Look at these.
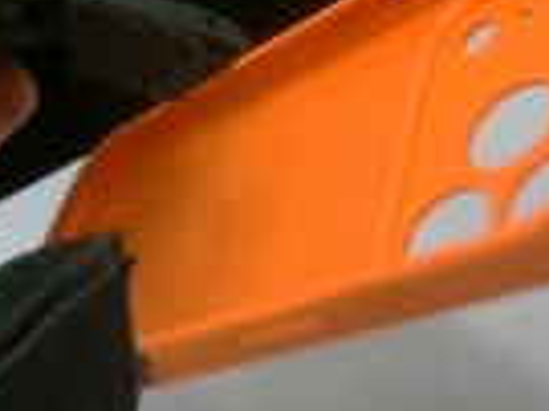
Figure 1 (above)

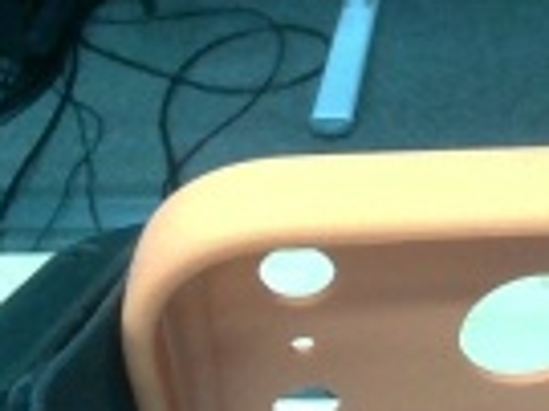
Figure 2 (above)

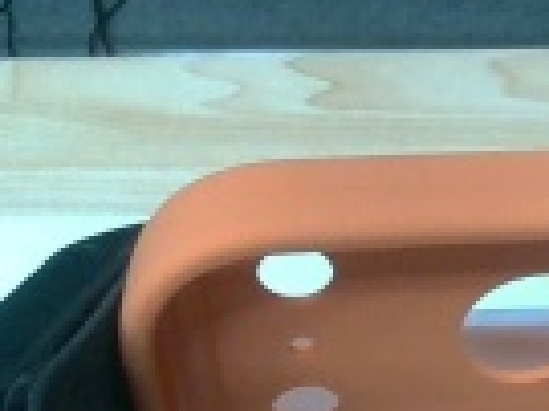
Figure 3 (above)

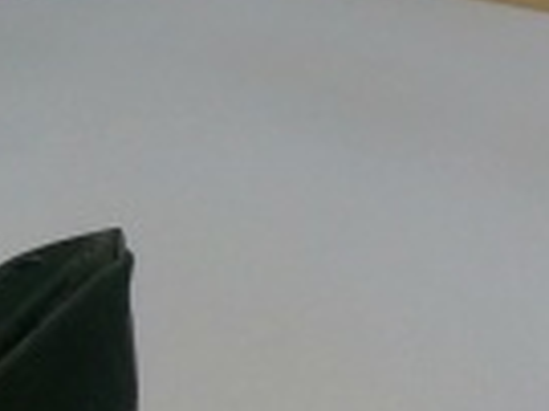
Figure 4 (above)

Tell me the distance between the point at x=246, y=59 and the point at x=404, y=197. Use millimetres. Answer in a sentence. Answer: The estimated distance from the point at x=404, y=197 to the point at x=246, y=59 is 173 millimeters.
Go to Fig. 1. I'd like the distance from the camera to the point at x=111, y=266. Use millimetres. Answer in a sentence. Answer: The distance from the camera to the point at x=111, y=266 is 90 millimeters.
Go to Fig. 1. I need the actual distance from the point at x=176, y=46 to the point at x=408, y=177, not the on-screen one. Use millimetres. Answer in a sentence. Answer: The distance separating the point at x=176, y=46 and the point at x=408, y=177 is roughly 81 millimeters.
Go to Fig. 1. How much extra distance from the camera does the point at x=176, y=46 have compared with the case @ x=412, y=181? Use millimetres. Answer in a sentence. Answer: The point at x=176, y=46 is farther from the camera than the case @ x=412, y=181 by 63 millimeters.
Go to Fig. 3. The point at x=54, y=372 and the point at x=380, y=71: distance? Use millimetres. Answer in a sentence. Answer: A straight line from the point at x=54, y=372 to the point at x=380, y=71 would be 287 millimeters long.
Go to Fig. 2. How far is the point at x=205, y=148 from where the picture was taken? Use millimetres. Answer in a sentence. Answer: The picture puts the point at x=205, y=148 at a depth of 1522 millimeters.
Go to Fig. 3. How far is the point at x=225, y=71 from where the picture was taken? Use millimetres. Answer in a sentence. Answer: The estimated depth of the point at x=225, y=71 from the camera is 357 millimeters.
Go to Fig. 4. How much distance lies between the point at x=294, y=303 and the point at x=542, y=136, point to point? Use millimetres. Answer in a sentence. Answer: The Euclidean distance from the point at x=294, y=303 to the point at x=542, y=136 measures 147 millimeters.
